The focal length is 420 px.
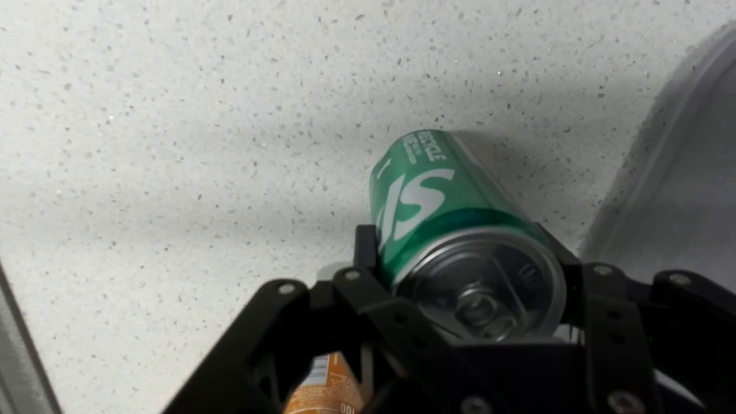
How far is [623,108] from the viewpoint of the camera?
226 millimetres

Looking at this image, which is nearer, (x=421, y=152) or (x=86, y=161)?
(x=421, y=152)

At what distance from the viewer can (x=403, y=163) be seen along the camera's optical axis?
0.590ft

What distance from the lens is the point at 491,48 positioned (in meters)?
0.214

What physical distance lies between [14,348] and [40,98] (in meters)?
0.180

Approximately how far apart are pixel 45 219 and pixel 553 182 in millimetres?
300

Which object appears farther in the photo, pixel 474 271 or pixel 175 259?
pixel 175 259

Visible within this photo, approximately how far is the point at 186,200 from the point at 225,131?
50mm

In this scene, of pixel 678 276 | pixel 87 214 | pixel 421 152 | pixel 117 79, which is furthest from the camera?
pixel 87 214

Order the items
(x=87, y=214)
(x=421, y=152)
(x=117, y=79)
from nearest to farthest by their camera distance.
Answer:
(x=421, y=152) → (x=117, y=79) → (x=87, y=214)

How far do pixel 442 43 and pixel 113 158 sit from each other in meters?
0.191

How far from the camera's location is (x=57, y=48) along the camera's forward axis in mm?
212

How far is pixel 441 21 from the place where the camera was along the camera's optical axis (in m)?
0.209

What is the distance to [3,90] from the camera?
0.220 m

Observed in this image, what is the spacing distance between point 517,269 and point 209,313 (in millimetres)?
219

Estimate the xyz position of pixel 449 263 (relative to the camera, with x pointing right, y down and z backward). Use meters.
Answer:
(0.024, 0.019, -0.129)

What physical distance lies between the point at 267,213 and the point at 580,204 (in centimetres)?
18.6

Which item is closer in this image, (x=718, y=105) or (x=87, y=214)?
(x=718, y=105)

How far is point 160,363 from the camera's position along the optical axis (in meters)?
0.295

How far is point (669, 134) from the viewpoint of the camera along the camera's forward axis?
21.4 cm

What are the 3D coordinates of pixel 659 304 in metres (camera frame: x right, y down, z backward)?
(0.079, 0.028, -0.115)

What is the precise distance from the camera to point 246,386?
0.082 metres

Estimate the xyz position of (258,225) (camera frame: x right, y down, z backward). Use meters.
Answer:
(-0.068, 0.014, -0.253)
